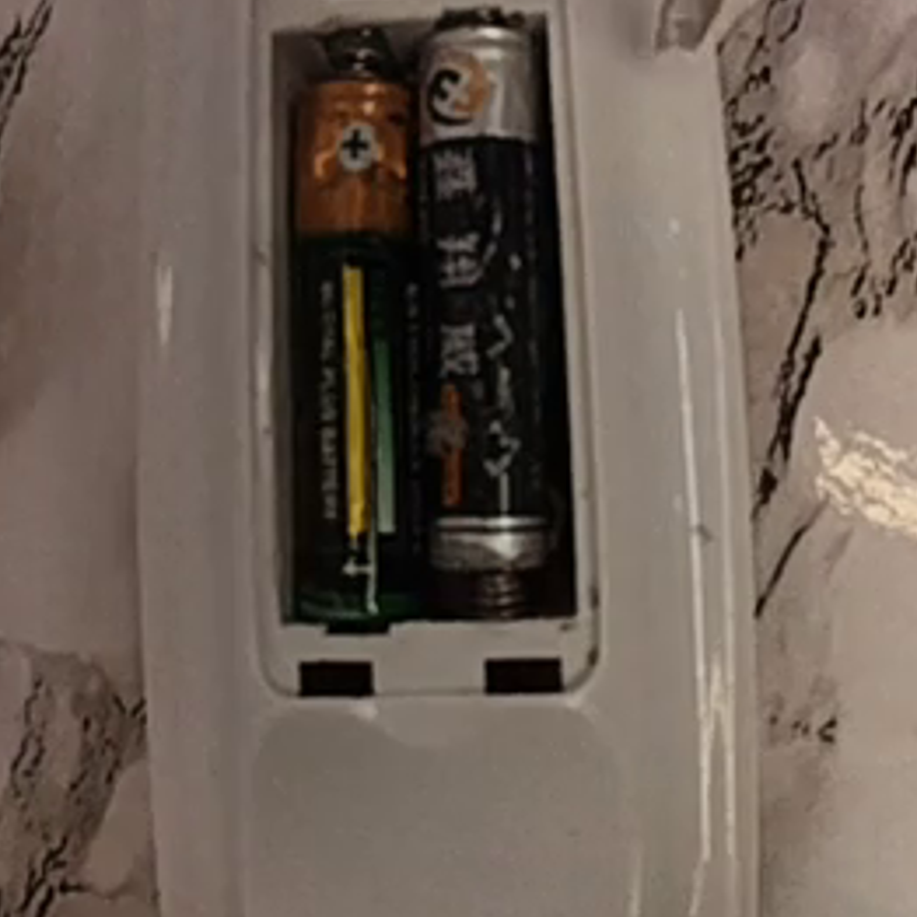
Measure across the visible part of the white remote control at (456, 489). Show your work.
Actual size ≈ 4.6 cm
Edge pixels: (142, 497), (747, 482)
Size in pixels = √((747 − 142)² + (497 − 482)²) = 605 px
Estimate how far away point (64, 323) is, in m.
0.134
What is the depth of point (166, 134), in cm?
9.2
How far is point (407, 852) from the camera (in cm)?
8.2
